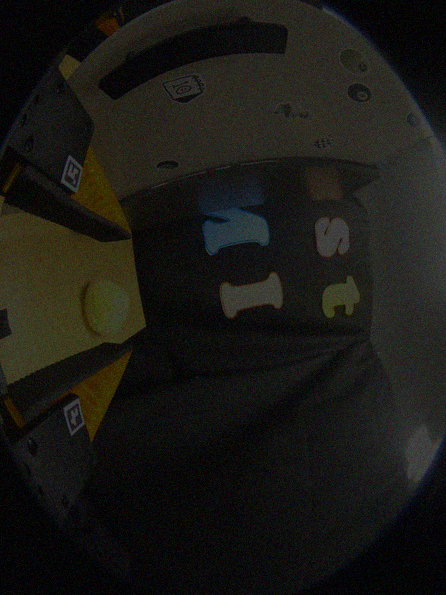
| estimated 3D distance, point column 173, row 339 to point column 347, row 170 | 37 inches |
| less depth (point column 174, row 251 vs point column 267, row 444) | Point column 267, row 444 |
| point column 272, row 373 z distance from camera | 32 inches |
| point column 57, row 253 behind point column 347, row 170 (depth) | 4 inches |
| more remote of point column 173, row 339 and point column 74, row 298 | Point column 173, row 339 |
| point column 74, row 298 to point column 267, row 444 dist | 32 inches |
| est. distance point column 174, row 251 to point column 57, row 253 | 21 inches |
